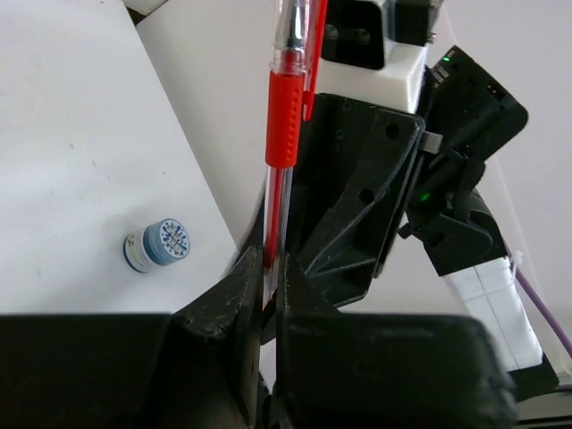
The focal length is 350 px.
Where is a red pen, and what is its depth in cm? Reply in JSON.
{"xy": [300, 22], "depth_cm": 9.0}
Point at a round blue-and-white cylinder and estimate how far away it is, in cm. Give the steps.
Position in the image: (159, 245)
Edge pixels: (125, 258), (187, 233)
Apparent size = sqrt((187 - 125)^2 + (258 - 233)^2) = 67 px
Physical size: about 9.4 cm
Distance from the camera = focal length * physical size / apparent size = 350 * 9.4 / 67 = 49.1 cm
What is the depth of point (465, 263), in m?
0.280
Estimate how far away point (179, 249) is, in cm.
50.9
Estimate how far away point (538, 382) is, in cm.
36.0
